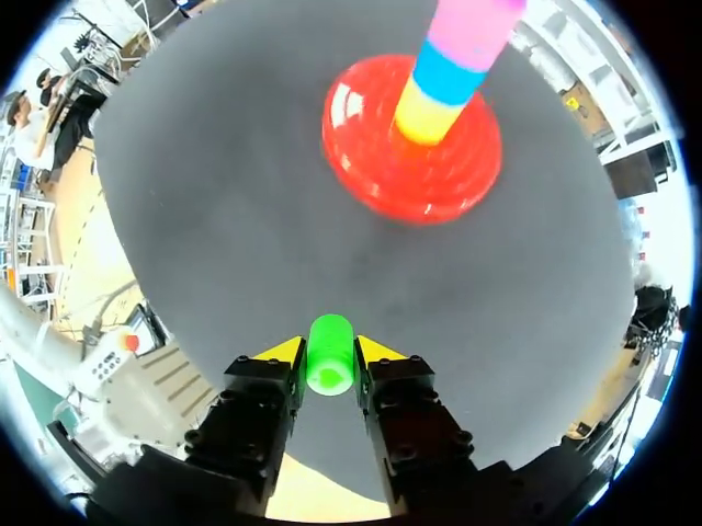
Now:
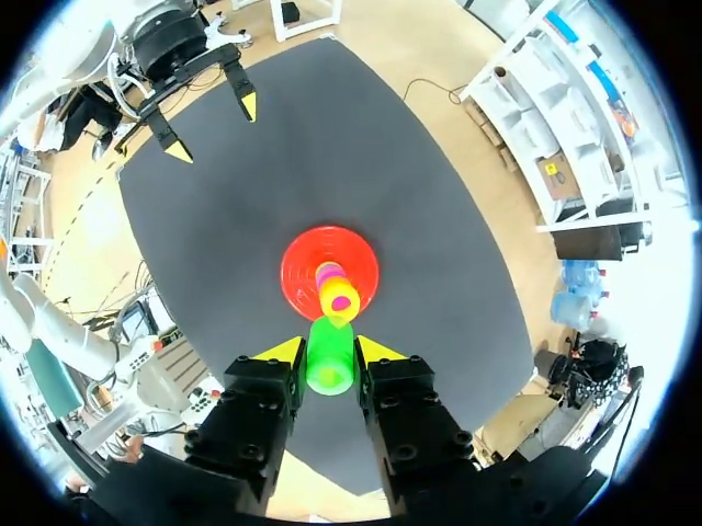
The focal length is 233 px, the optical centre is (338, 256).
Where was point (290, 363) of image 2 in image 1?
on the gripper
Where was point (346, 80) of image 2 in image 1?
out of view
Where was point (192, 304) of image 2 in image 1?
[159, 242]
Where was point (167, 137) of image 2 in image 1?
moved
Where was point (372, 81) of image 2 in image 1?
out of view
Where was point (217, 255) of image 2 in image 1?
[201, 145]
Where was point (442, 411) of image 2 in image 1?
on the gripper
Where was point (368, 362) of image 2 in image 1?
on the gripper
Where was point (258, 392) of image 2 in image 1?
on the gripper
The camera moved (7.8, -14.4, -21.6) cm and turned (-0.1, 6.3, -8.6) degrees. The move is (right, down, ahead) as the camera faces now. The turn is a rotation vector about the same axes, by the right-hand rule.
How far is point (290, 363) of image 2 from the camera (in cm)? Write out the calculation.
Same point in image 1: it moves with the camera, so can't triangulate
Depth by eye ≈ 8.8 cm
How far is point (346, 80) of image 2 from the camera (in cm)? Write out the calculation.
Same point in image 1: out of view, so can't triangulate
Depth by eye ≈ 41.2 cm
